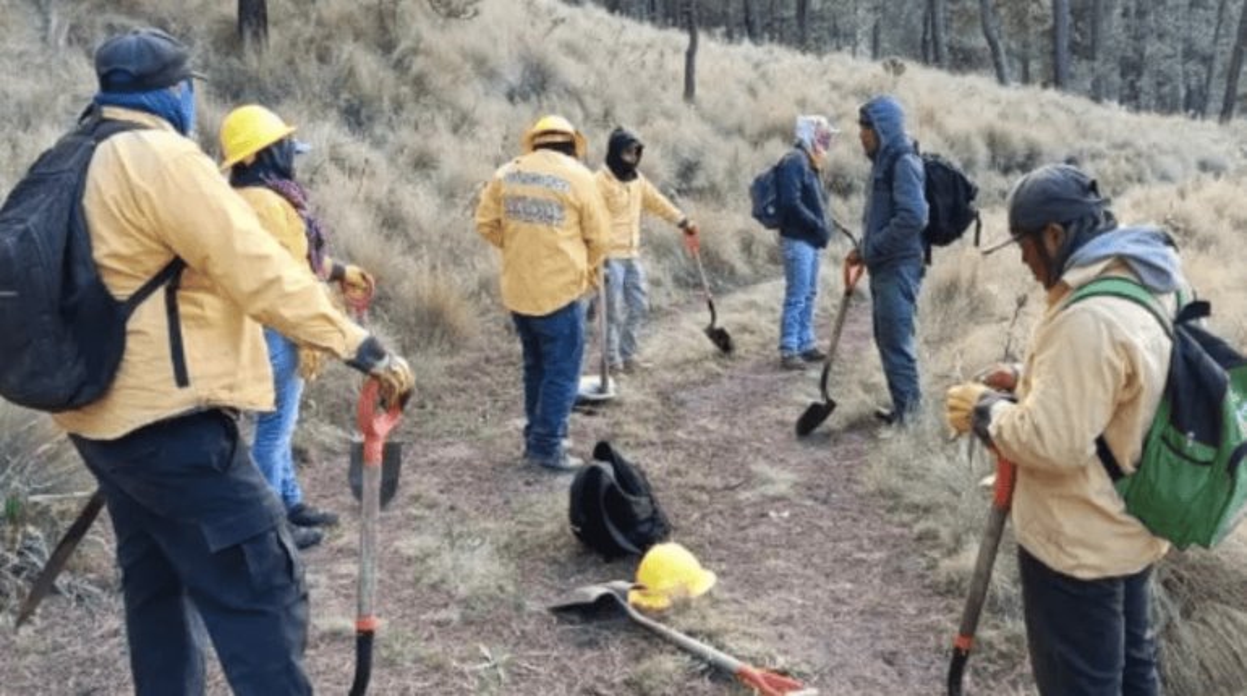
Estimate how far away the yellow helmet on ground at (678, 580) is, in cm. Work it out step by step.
Opposite edges: (634, 578), (717, 578)
Actual size ≈ 34.9 cm
Apparent size = 717 - 634 = 83 px
Focal length ≈ 1190 px
Distance from the camera = focal length * actual size / apparent size = 1190 * 34.9 / 83 = 500.4 cm
